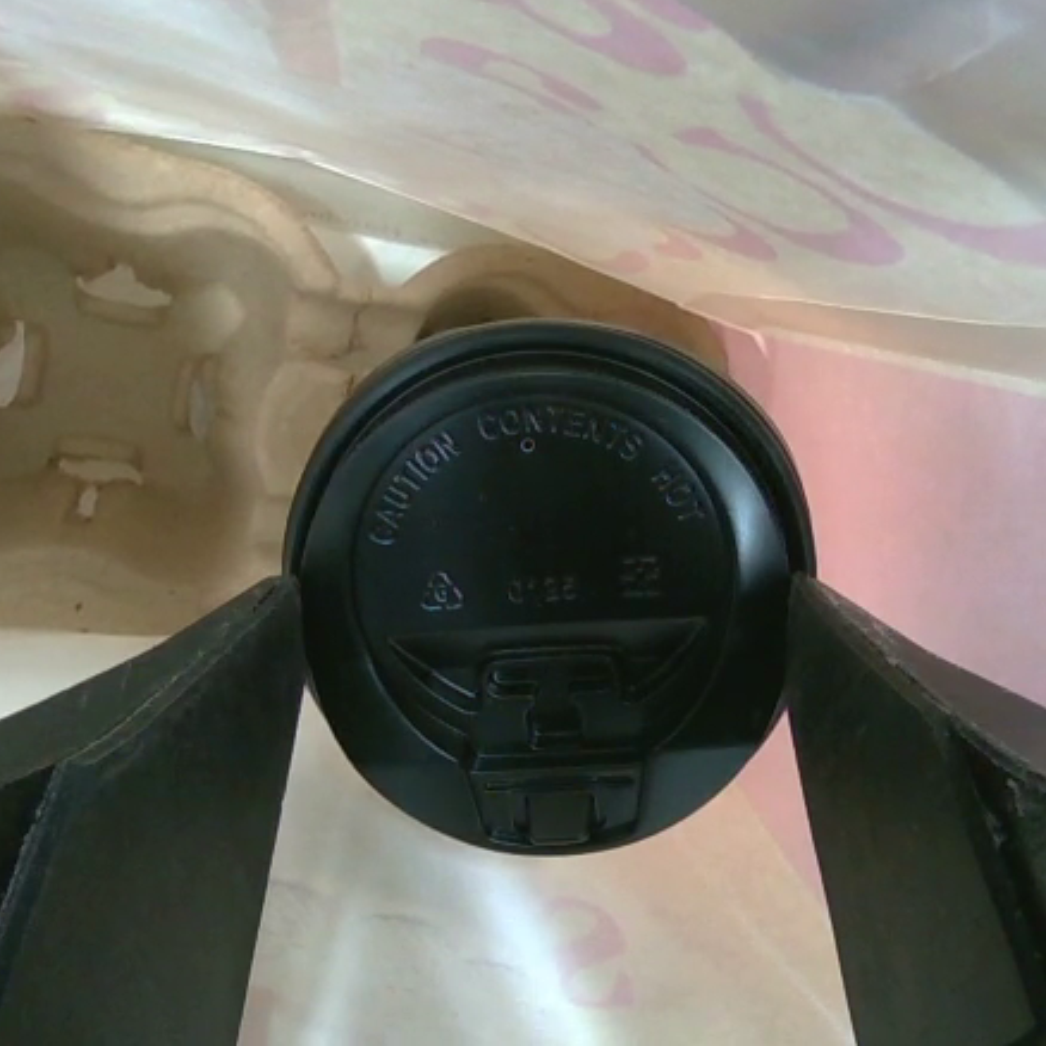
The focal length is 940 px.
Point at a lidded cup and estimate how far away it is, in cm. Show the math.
Pixel: (548, 536)
Edge pixels: (484, 845), (600, 325)
Apparent size = √((600 - 484)² + (845 - 325)²) = 533 px
Real size ≈ 8.3 cm
Depth = focal length · real size / apparent size = 940 · 8.3 / 533 = 14.6 cm
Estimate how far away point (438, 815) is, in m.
0.146
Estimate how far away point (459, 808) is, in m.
0.145
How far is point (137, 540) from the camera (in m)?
0.249
